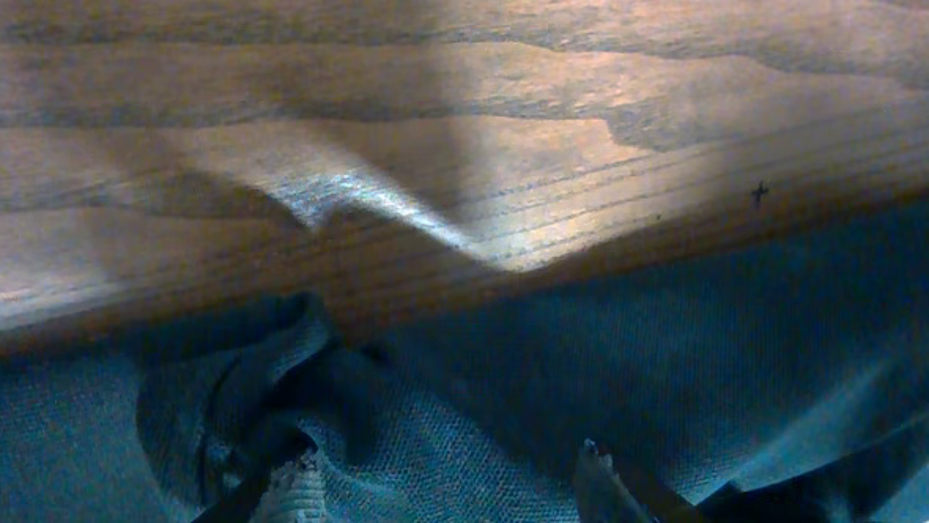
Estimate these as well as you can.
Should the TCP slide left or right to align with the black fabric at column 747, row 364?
right
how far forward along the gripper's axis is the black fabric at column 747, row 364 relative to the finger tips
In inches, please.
1.4
